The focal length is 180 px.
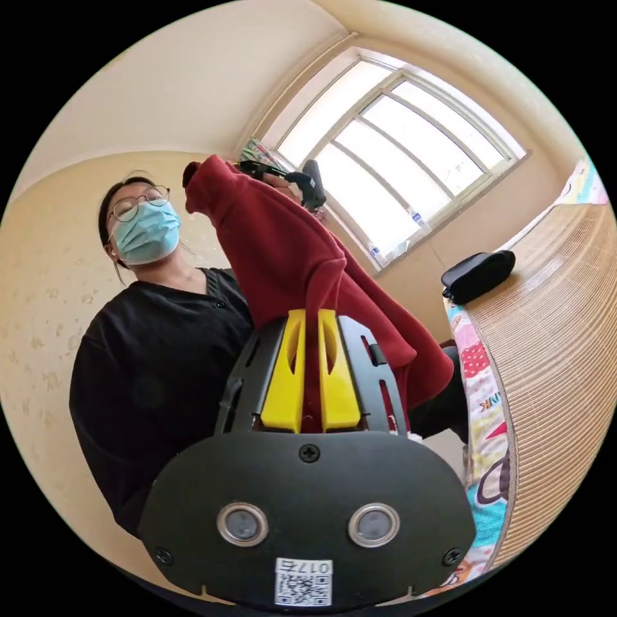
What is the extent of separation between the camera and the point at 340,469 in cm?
4.0

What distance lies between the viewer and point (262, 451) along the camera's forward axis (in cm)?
4.4
